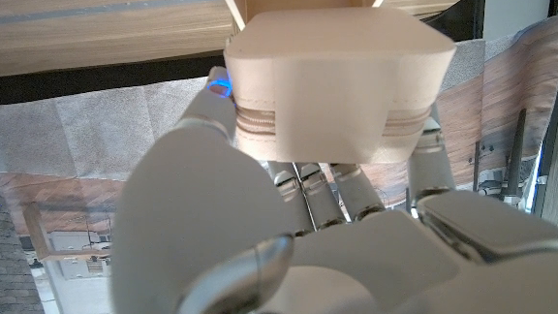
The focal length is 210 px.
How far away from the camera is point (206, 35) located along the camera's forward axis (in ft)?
1.490

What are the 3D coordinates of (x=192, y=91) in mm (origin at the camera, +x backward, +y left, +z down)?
(-550, 219, -150)

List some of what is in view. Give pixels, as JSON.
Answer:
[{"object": "jewelry box", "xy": [340, 93]}]

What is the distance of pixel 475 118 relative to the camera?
1.888 feet

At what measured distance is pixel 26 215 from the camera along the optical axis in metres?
0.605

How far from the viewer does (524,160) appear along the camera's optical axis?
1.699 ft

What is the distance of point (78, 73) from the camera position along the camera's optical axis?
57.4cm

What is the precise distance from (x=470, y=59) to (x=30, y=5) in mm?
854

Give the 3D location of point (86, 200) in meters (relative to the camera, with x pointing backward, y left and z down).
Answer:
(-0.594, 0.540, 0.112)

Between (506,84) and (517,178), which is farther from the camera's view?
(506,84)

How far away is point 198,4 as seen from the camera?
1.118 ft

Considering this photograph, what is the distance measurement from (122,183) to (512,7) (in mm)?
1086

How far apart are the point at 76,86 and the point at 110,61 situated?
119mm

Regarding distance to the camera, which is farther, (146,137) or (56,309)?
(56,309)

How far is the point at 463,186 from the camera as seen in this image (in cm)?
59.5

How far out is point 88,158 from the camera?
1.892 ft

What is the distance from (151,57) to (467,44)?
785 millimetres

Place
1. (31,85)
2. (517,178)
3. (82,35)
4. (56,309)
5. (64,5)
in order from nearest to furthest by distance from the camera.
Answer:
(64,5)
(82,35)
(517,178)
(31,85)
(56,309)
